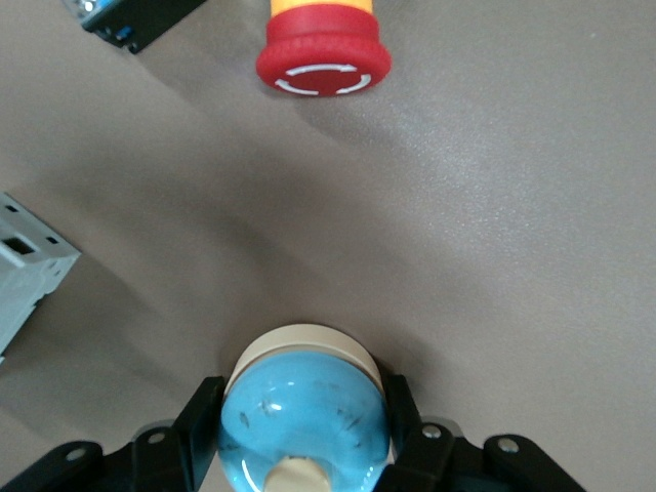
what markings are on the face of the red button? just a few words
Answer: white curved arrows
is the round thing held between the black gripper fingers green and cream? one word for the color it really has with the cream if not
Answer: blue
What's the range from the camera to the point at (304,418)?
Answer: 11.9 centimetres
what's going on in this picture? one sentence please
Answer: a black gripper is holding a shiny blue and cream rounded object over a plain grayish surface, with a red and yellow push button and parts of a couple of other objects near the edges.
